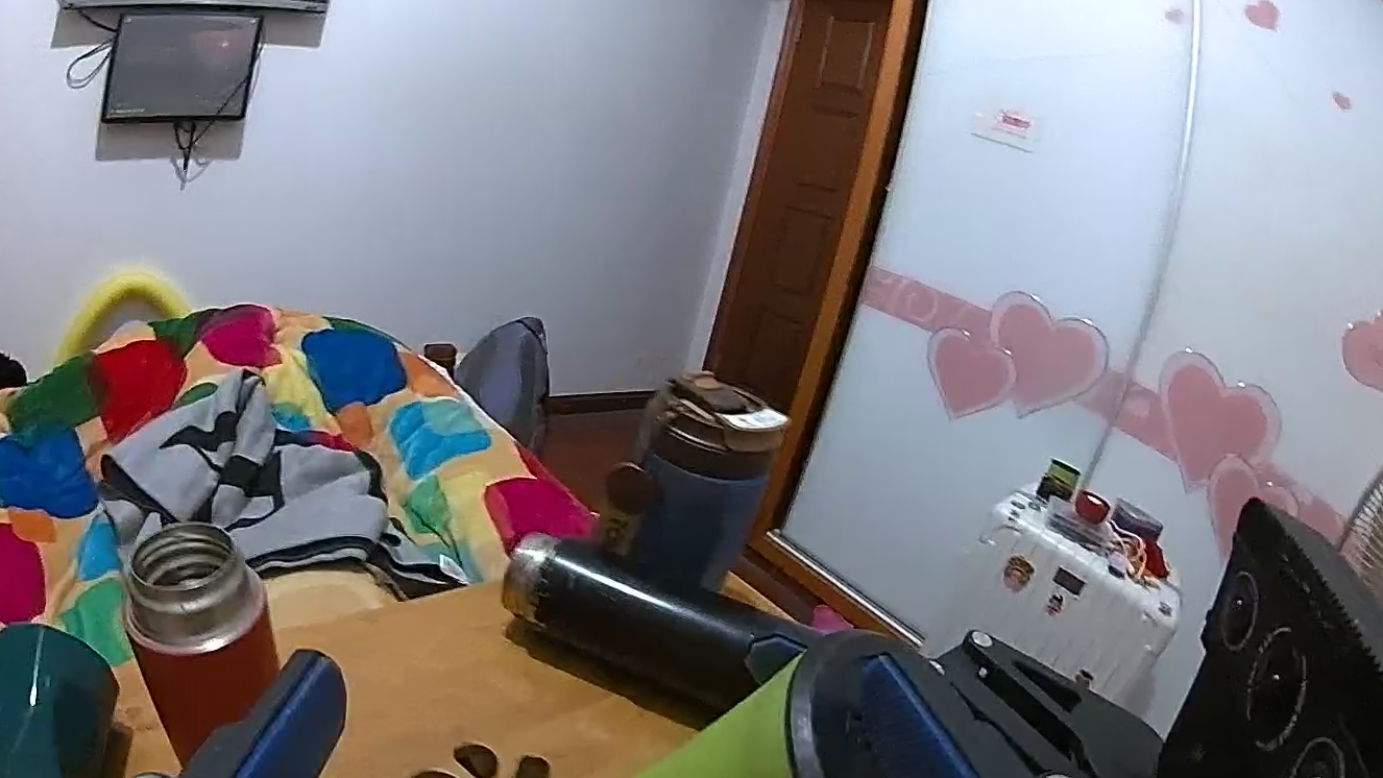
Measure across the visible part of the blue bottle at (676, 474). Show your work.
Real size ~ 8.4 cm
Edges: (633, 452), (756, 514)
Apparent size = sqrt((756 - 633)**2 + (514 - 452)**2) = 138 px
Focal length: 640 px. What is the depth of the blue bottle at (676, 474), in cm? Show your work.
Depth = focal length * real size / apparent size = 640 * 8.4 / 138 = 39.0 cm
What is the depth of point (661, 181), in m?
2.256
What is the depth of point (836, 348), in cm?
154.3
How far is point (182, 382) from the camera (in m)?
0.698
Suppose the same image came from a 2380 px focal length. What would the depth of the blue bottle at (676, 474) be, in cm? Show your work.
Depth = focal length * real size / apparent size = 2380 * 8.4 / 138 = 144.9 cm
